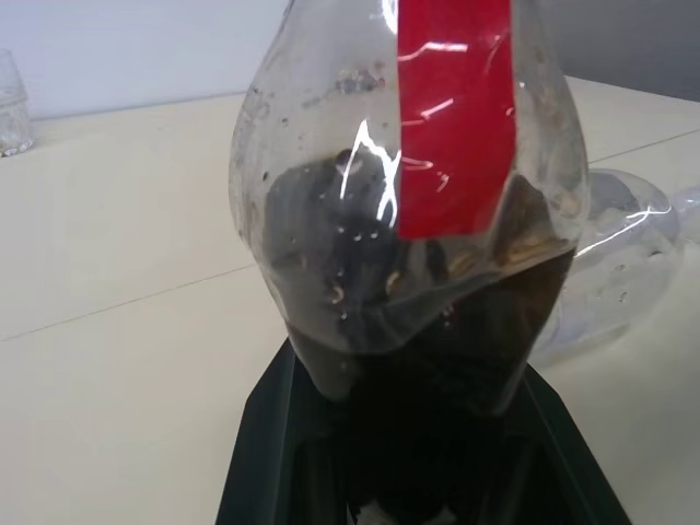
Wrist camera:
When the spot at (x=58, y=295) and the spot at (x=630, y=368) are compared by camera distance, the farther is the spot at (x=58, y=295).
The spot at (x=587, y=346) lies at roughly 18 cm from the camera.
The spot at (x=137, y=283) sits 23 cm from the camera.
